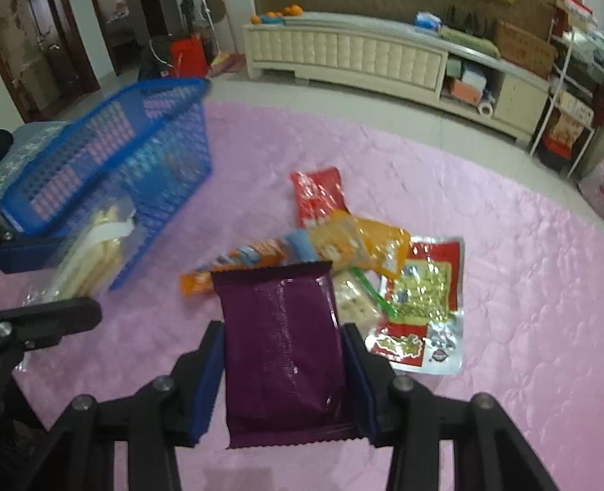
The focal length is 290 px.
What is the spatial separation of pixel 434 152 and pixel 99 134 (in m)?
0.485

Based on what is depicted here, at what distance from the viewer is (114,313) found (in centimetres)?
26.6

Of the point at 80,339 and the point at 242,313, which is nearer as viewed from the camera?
the point at 242,313

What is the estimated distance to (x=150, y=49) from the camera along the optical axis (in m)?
1.345

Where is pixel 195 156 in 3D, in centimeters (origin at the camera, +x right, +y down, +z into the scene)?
(-13.2, -11.3, 33.0)

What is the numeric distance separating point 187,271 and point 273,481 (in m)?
0.231

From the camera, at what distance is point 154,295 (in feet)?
0.918

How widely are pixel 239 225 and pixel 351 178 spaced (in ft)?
0.519

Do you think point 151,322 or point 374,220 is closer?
point 151,322

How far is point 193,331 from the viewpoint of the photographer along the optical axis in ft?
0.849

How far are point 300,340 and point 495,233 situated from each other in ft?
1.109

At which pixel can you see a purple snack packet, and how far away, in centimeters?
(283, 349), 10.1 centimeters

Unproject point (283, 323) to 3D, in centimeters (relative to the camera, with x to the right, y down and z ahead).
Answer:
(-0.7, 3.0, 10.7)

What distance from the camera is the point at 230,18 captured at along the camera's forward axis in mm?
1503

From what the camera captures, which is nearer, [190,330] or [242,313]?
[242,313]

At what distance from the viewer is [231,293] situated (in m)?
0.113

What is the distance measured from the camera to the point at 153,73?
4.808 ft

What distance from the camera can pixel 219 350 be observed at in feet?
0.317
